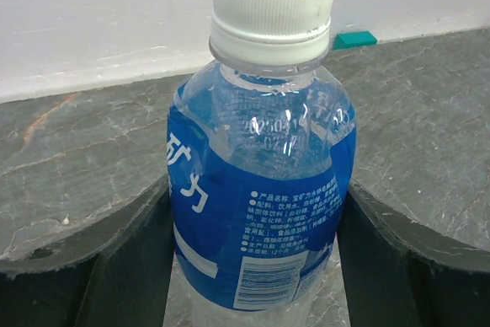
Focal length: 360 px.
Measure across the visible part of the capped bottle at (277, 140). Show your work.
True size ≈ 5.7 cm
Edge pixels: (167, 140), (355, 140)
Size in the image = 355 - 167 = 188 px
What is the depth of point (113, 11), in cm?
35.5
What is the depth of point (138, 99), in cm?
36.0
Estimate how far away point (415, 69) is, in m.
0.452
